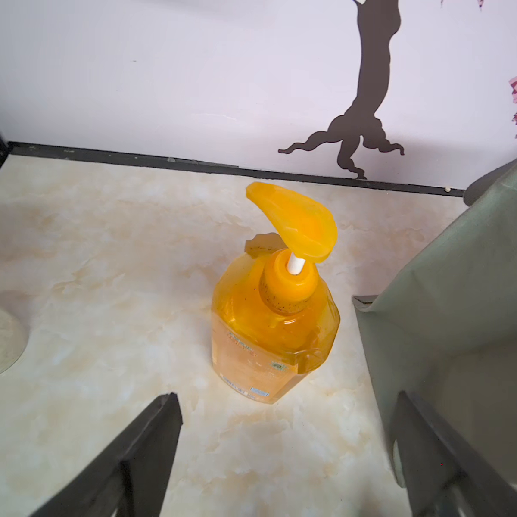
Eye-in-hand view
With a tolerance of 0.02 m, is the gripper pointed at the orange pump bottle at (273,322)? Return JSON. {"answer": false}
How far ahead of the fingertips, along the gripper's axis, is the orange pump bottle at (273,322), in m? Return JSON. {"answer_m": 0.083}
